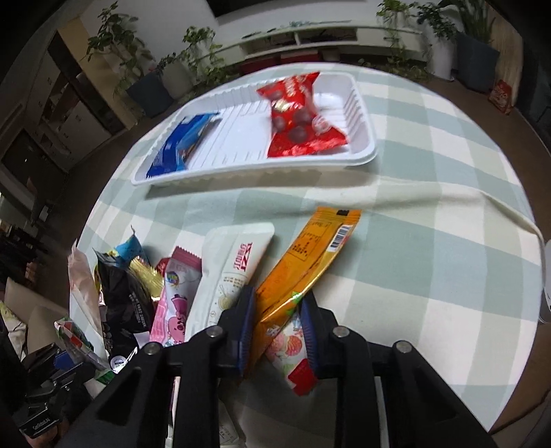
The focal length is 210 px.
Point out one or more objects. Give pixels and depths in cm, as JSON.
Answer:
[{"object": "orange packet", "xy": [307, 262], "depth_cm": 11.5}]

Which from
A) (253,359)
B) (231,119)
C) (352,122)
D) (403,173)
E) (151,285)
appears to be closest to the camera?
(253,359)

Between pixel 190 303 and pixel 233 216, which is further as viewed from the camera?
pixel 233 216

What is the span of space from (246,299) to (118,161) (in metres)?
2.350

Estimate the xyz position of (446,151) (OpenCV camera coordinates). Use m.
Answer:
(0.177, -0.092, 0.152)

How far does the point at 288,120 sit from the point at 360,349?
18.3 cm

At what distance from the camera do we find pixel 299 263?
0.386 ft

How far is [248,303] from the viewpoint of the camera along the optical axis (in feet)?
0.329

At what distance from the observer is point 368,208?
147 mm

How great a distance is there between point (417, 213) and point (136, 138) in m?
2.532

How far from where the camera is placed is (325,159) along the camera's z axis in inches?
5.64

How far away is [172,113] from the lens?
169.7 centimetres

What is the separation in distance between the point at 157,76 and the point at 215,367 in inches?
96.60

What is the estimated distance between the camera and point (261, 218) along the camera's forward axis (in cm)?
16.9

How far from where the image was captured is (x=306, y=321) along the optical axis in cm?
9.4

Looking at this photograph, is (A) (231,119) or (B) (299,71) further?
(B) (299,71)

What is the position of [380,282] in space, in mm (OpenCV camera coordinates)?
(68, 28, 123)

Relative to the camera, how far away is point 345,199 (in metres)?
0.150
